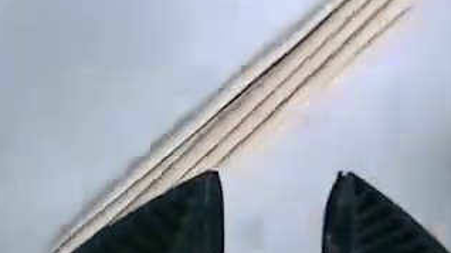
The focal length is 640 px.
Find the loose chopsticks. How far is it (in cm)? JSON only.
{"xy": [255, 90], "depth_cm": 26.8}
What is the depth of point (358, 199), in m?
0.121
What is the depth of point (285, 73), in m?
0.271
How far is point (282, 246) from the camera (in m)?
0.254
